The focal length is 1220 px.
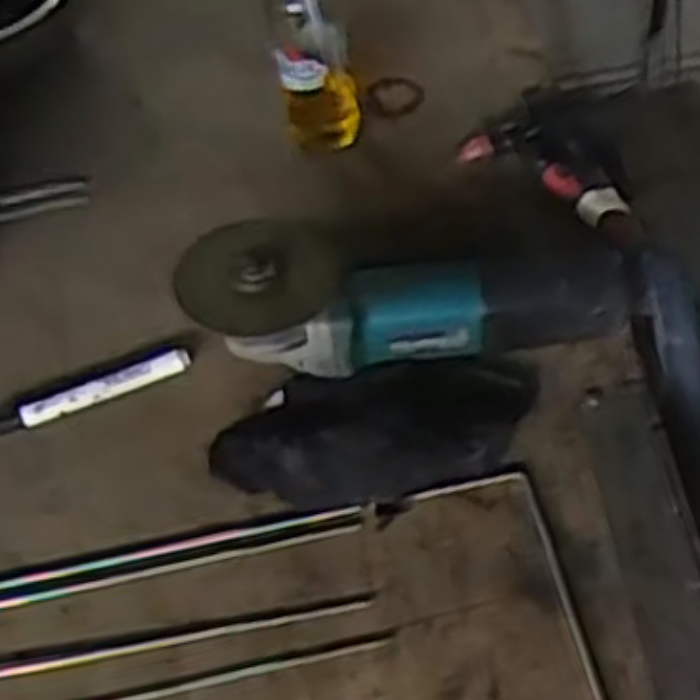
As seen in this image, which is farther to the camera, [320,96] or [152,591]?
[320,96]

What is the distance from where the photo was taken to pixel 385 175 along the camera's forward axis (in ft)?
3.34

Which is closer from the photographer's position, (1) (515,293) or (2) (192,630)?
(2) (192,630)

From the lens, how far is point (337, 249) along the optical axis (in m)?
0.84

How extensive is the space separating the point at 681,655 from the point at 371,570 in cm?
18.9

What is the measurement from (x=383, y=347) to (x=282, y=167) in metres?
0.27

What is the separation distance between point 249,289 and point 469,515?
0.648 ft

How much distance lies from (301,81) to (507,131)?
0.545 ft

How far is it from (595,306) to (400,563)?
22.2 centimetres

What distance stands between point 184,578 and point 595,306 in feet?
1.05

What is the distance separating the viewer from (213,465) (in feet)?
2.58

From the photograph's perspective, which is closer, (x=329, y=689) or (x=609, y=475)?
(x=329, y=689)

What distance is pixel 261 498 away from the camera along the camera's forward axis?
2.531 ft

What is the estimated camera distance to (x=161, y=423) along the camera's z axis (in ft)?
2.73

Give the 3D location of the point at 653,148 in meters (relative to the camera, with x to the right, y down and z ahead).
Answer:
(0.268, -0.178, 1.074)

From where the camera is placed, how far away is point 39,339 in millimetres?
884

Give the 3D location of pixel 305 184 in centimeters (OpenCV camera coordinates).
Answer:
(-3.5, -13.3, 100.7)

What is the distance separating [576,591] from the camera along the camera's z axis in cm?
71.0

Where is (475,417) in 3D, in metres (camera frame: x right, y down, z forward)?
(0.081, 0.044, 0.779)

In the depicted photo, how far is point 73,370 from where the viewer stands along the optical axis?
876 millimetres

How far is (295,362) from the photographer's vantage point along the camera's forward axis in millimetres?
806

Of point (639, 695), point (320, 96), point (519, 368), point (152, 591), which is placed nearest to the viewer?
point (639, 695)

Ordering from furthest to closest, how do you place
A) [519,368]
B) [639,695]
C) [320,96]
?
1. [320,96]
2. [519,368]
3. [639,695]
